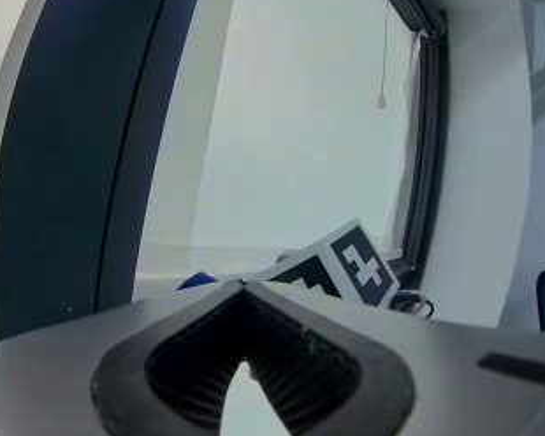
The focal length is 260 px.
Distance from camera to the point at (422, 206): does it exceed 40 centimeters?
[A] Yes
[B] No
[A] Yes
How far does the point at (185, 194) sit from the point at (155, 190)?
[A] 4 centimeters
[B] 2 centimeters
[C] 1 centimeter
[A] 4 centimeters
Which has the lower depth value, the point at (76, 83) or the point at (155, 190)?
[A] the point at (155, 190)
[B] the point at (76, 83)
[B] the point at (76, 83)
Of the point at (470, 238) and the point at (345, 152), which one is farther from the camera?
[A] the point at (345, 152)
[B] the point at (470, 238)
[B] the point at (470, 238)
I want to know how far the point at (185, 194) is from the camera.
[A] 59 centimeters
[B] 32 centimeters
[B] 32 centimeters
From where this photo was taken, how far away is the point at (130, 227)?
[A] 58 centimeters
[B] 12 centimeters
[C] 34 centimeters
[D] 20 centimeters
[D] 20 centimeters
